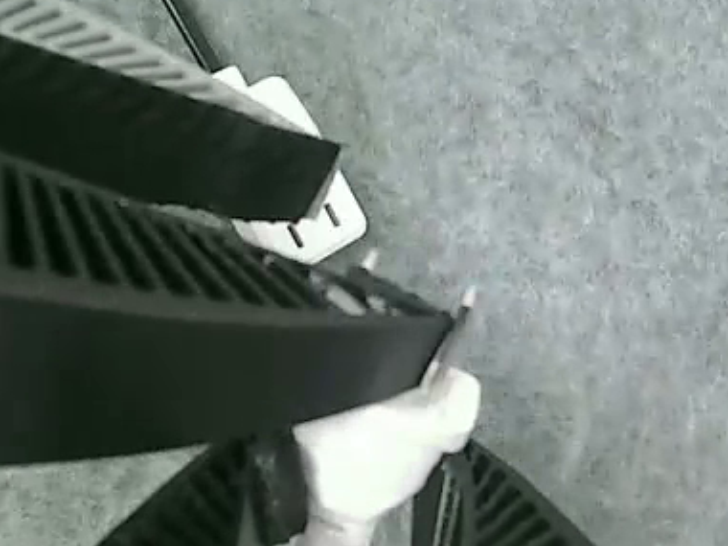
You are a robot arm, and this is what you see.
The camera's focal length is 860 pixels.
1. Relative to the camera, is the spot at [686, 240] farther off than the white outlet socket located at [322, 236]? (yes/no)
Yes
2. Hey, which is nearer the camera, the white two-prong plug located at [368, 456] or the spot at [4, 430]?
spot at [4, 430]
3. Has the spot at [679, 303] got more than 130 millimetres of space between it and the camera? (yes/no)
Yes
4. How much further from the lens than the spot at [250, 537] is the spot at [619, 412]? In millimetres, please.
174
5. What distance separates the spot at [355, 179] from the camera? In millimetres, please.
263
